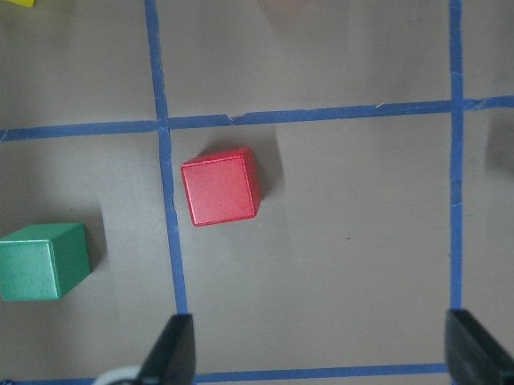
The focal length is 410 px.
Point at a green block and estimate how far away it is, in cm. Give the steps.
Pixel: (44, 258)
Edges: (45, 224), (45, 300)
Span in pixels = 300 - 224 = 76 px
Real span: about 6.4 cm
Distance from the camera = focal length * real span / span in pixels = 410 * 6.4 / 76 = 34.5 cm
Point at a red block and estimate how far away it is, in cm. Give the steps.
Pixel: (222, 187)
Edges: (216, 153), (228, 220)
Span in pixels = sqrt((228 - 216)^2 + (220 - 153)^2) = 68 px
Real span: about 5.1 cm
Distance from the camera = focal length * real span / span in pixels = 410 * 5.1 / 68 = 30.8 cm
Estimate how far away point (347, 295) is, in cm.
37.1
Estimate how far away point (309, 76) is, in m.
0.34
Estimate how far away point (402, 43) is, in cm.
33.2
